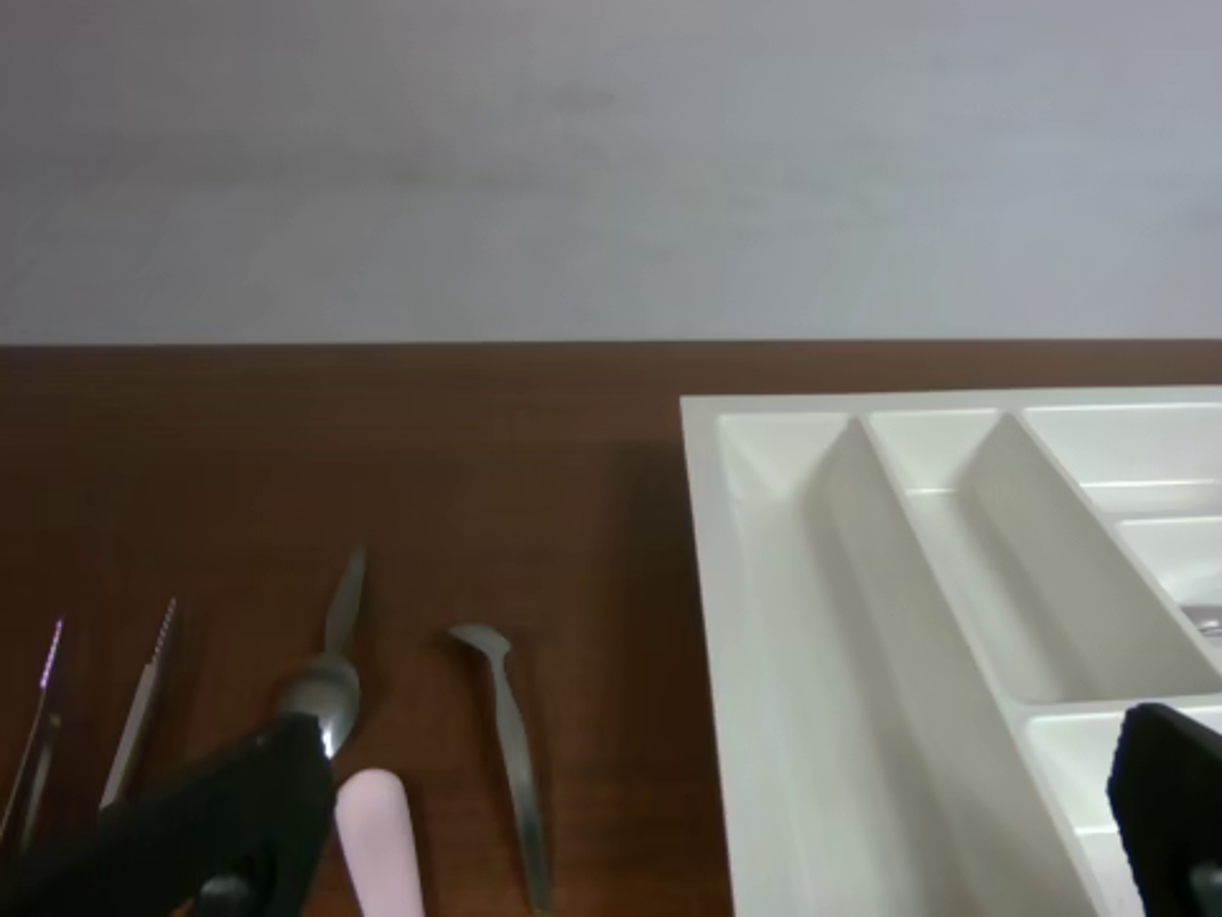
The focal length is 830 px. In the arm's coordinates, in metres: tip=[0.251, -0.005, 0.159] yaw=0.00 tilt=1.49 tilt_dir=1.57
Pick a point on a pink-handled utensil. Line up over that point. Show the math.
Pink-handled utensil: at (375, 841)
Going straight down, the gripper lands: below the picture
Offset right in the picture: about -0.108 m
Offset up in the picture: about 0.099 m
Picture right, in the arm's axes = (cos(yaw), sin(yaw)) = (cos(0.00), sin(0.00)) = (1.000, 0.000)
Picture up, in the arm's axes = (-sin(yaw), cos(yaw)) = (0.000, 1.000)
Move = offset right * picture right + offset up * picture up = -0.108 * (1.000, 0.000) + 0.099 * (0.000, 1.000) = (-0.108, 0.099) m
Target = tip + move = (0.251, -0.005) + (-0.108, 0.099) = (0.143, 0.094) m
Length of the move = sqrt((-0.108)^2 + 0.099^2) = 0.147 m
Lined up already (within 0.02 m)? 0.147 >= 0.02, so no
